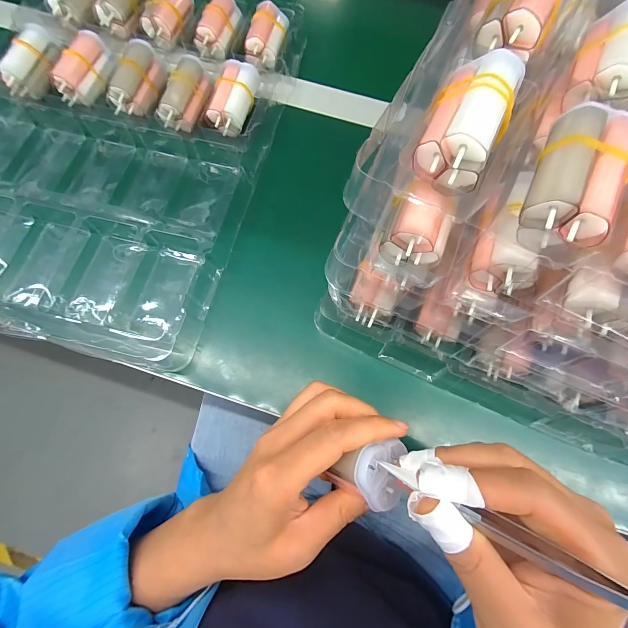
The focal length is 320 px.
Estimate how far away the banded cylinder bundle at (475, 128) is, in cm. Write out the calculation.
Edges: (509, 49), (435, 182)
True size ≈ 7.7 cm
Size in pixels = √((509 - 435)² + (182 - 49)²) = 152 px
Depth = focal length × true size / size in pixels = 320 × 7.7 / 152 = 16.2 cm
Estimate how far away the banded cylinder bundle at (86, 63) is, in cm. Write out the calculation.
Edges: (105, 46), (62, 100)
True size ≈ 6.6 cm
Size in pixels = √((105 - 62)² + (100 - 46)²) = 69 px
Depth = focal length × true size / size in pixels = 320 × 6.6 / 69 = 30.6 cm
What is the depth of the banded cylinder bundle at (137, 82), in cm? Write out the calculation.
Edges: (148, 43), (116, 114)
True size ≈ 7.4 cm
Size in pixels = √((148 - 116)² + (114 - 43)²) = 78 px
Depth = focal length × true size / size in pixels = 320 × 7.4 / 78 = 30.4 cm
